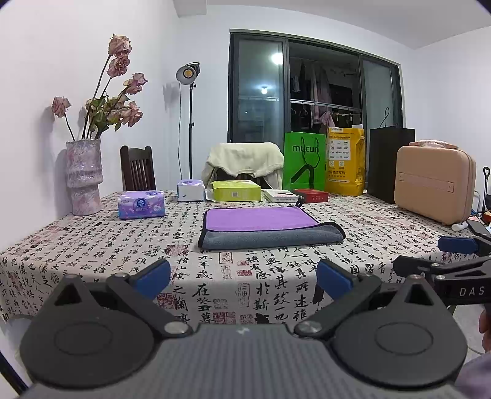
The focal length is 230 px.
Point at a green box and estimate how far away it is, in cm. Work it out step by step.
Position in the image: (235, 191)
Opposite edges: (212, 191), (261, 190)
Apparent size = √((261 − 212)² + (191 − 190)²) = 49 px
Physical size ≈ 17.3 cm
Distance from the camera = focal length × physical size / apparent size = 230 × 17.3 / 49 = 81.2 cm
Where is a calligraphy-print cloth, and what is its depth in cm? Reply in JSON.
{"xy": [92, 245], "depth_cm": 39.7}
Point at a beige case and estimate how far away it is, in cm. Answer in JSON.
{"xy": [435, 186], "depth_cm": 52.3}
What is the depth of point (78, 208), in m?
0.586
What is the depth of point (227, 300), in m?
0.313
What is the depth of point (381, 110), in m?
2.425
